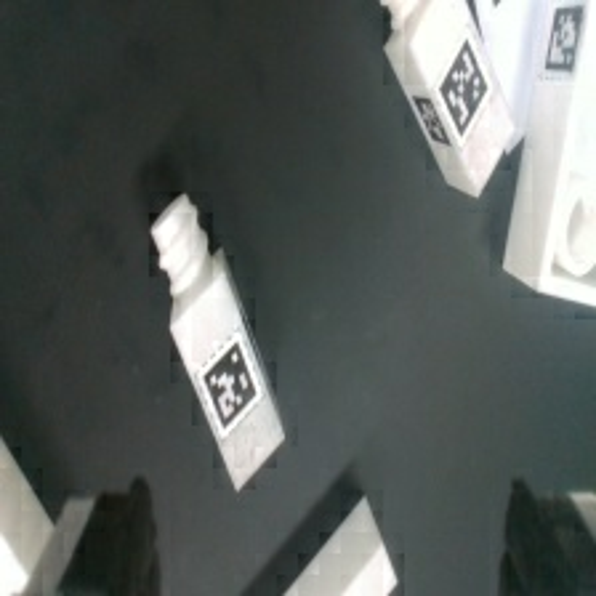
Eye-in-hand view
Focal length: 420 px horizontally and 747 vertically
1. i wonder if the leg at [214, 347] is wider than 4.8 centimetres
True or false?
False
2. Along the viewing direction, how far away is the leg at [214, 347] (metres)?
About 0.206 metres
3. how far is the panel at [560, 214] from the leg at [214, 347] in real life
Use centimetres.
About 20.0 centimetres
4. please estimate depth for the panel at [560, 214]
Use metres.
About 0.243 metres
